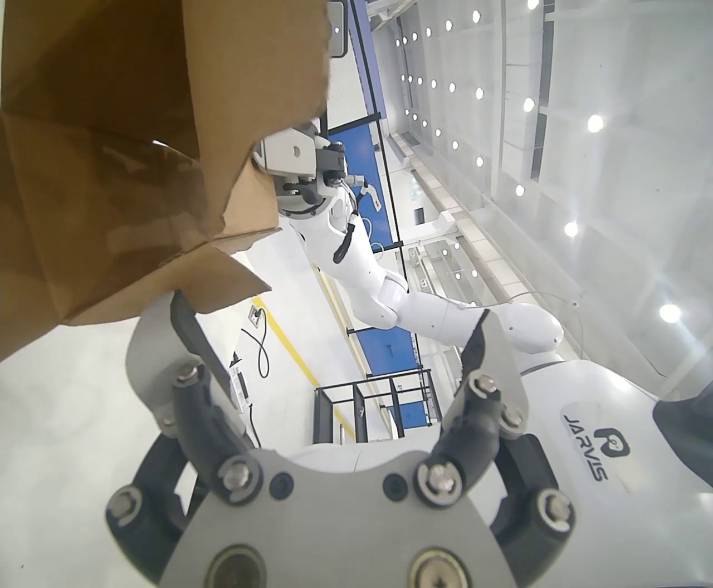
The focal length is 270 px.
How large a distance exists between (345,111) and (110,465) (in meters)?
3.01

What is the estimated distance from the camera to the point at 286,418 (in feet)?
6.25

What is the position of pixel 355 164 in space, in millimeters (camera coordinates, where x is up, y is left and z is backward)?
(1423, -158, -2796)

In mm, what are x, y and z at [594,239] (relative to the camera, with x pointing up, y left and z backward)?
(835, -3571, -3546)

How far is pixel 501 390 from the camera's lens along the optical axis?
0.267 ft

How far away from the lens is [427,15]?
4.97 metres

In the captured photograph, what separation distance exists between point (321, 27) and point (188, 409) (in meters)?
0.09

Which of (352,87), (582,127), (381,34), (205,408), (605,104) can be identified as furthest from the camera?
(381,34)

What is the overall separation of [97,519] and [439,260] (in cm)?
650.5

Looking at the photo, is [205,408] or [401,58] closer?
[205,408]

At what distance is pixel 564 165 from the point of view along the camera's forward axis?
3644mm

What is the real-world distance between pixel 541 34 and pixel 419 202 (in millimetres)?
3424

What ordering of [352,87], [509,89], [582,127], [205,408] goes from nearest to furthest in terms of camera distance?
1. [205,408]
2. [352,87]
3. [582,127]
4. [509,89]

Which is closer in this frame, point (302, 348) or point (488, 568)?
point (488, 568)

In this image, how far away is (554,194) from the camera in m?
3.94

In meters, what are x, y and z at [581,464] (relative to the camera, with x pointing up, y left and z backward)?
(-0.173, -0.253, -0.258)

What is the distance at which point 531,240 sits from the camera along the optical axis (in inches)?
180.79

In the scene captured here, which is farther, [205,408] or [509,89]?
[509,89]

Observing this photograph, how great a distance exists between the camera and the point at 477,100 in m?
4.77

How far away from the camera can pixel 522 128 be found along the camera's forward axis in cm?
412.2

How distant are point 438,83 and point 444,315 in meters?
7.20

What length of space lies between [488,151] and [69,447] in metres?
6.42

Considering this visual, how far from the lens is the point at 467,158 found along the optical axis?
18.342ft
